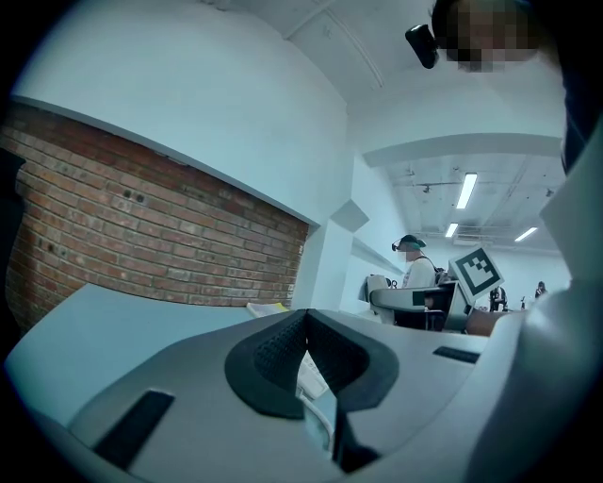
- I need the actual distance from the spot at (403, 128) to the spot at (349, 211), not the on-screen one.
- About 90.3 cm
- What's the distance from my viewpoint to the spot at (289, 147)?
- About 81.3 cm
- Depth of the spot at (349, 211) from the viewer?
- About 104.0 cm
